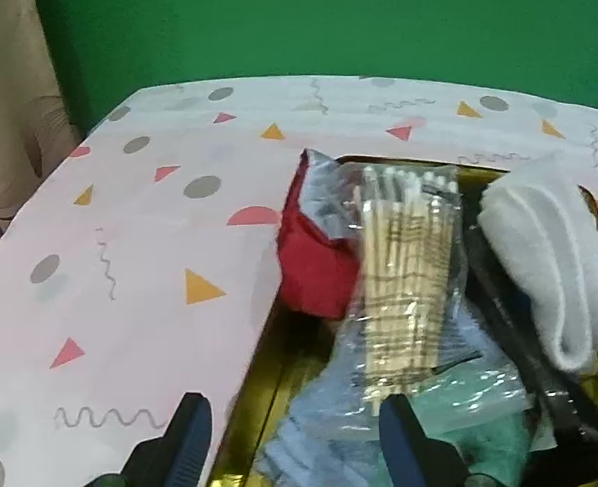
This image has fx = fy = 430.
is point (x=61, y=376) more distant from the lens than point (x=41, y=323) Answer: no
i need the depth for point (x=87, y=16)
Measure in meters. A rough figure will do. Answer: 0.52
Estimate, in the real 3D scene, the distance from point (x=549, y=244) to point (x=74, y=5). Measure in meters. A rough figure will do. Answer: 0.68
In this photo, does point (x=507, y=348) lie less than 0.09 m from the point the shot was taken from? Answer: no
